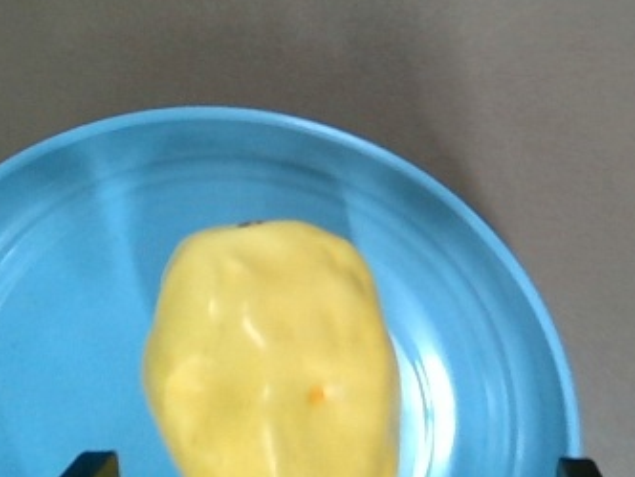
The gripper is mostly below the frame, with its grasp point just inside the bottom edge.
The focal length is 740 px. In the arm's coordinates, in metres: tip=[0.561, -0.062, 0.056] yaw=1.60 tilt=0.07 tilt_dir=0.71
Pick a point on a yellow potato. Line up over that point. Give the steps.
Yellow potato: at (270, 363)
Spot straight below the gripper: (344, 457)
Error right in the image ≈ -0.016 m
Error up in the image ≈ 0.024 m
Image right, in the arm's axes = (cos(yaw), sin(yaw)) = (cos(1.60), sin(1.60)) = (-0.029, 1.000)
Image up, in the arm's axes = (-sin(yaw), cos(yaw)) = (-1.000, -0.029)
Move = error right * image right + error up * image up = -0.016 * (-0.029, 1.000) + 0.024 * (-1.000, -0.029) = (-0.024, -0.017) m
New position = tip + move = (0.561, -0.062) + (-0.024, -0.017) = (0.537, -0.079) m
Length of the move = sqrt((-0.024)^2 + (-0.017)^2) = 0.029 m
Already lined up (within 0.02 m)? 0.029 >= 0.02, so no
